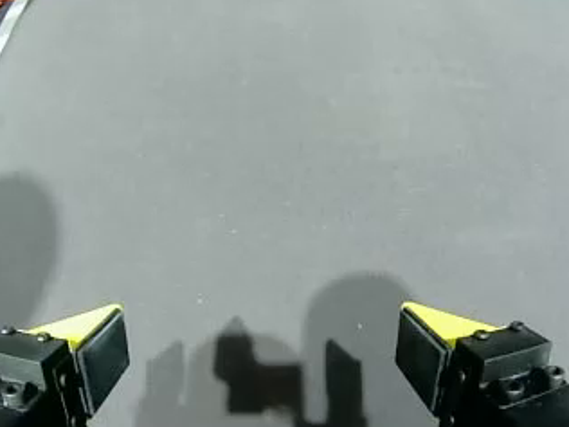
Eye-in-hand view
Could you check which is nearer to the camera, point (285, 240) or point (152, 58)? Point (285, 240) is closer to the camera.
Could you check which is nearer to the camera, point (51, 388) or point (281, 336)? Point (51, 388) is closer to the camera.
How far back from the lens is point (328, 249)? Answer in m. Approximately 0.240 metres.
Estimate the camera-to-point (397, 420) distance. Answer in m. That's 0.201 metres.
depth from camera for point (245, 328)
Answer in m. The camera is 0.224 metres from point (245, 328).
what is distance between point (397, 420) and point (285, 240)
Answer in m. My estimate is 0.136 metres.
